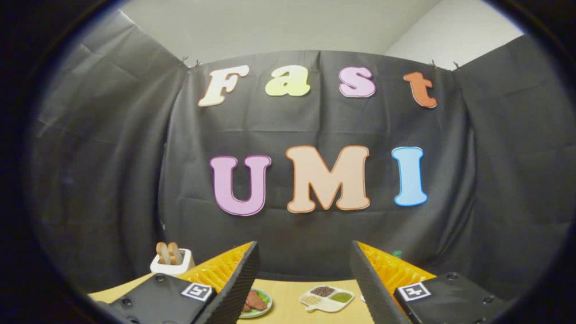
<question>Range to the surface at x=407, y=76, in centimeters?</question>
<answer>77.2cm</answer>
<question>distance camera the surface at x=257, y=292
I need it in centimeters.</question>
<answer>49.9cm</answer>
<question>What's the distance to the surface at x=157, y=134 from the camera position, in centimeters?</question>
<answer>87.5cm</answer>
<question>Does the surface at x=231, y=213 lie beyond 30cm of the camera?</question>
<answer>yes</answer>
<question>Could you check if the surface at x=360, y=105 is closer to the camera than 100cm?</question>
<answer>yes</answer>
